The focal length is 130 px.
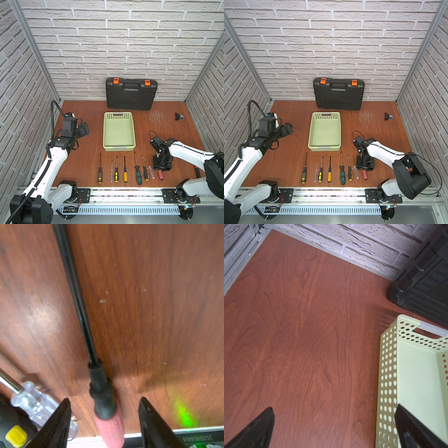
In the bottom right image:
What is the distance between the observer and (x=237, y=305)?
29.5cm

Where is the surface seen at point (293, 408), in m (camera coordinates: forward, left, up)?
(0.247, 0.085, -0.135)

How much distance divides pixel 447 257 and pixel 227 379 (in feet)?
1.631

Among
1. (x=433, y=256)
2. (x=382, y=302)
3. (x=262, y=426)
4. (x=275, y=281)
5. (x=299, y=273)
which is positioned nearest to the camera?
(x=262, y=426)

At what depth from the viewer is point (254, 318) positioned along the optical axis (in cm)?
29.2

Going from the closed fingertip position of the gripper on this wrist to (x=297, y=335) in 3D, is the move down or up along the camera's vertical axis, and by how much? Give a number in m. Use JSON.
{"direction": "up", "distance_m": 0.051}

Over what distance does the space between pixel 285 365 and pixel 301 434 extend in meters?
0.129

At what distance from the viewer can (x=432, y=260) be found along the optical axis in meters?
0.273

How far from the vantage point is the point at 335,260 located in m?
0.423

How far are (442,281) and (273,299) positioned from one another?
419 millimetres

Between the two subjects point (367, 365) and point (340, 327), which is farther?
point (340, 327)

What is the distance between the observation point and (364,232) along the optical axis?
0.396 meters

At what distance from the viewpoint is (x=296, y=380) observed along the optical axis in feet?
0.874

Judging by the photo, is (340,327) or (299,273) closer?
(340,327)

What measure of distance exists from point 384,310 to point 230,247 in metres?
0.489

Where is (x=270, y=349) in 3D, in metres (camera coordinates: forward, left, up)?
(0.276, 0.144, -0.029)

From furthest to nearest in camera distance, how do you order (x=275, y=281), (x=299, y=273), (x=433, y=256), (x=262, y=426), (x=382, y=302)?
(x=382, y=302) → (x=299, y=273) → (x=275, y=281) → (x=433, y=256) → (x=262, y=426)

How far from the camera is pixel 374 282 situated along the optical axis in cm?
43.3

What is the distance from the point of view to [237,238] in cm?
38.5

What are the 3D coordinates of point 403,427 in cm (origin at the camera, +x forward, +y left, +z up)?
(8.0, -4.4, -5.5)

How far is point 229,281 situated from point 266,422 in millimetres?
399

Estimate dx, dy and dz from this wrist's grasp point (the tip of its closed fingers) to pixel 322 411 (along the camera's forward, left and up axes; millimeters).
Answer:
(163, 28, -94)

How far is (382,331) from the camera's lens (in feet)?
1.194

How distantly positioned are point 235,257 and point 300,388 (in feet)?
1.312

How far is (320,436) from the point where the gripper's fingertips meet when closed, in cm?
19.9

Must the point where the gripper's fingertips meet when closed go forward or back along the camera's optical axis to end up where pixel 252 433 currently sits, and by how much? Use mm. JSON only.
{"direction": "back", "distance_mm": 26}

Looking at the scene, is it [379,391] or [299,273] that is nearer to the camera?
[379,391]
